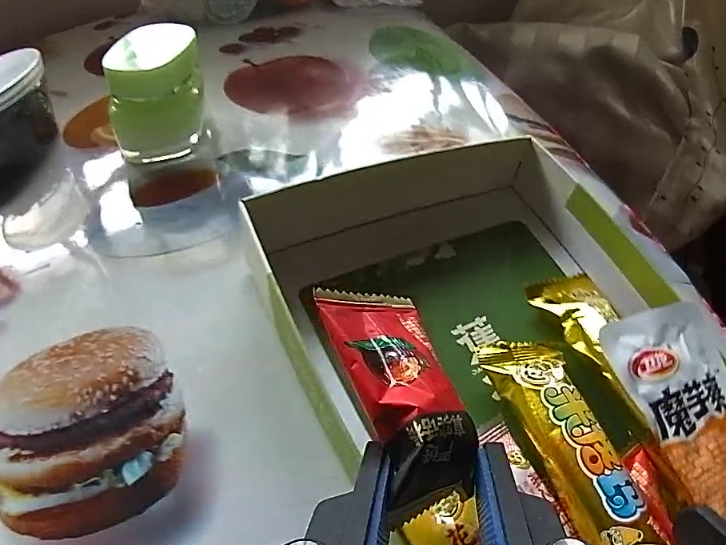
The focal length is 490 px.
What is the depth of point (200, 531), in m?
0.14
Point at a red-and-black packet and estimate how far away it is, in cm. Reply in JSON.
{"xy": [413, 408], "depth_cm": 11.2}
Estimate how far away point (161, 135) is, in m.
0.21
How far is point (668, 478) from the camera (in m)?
0.14
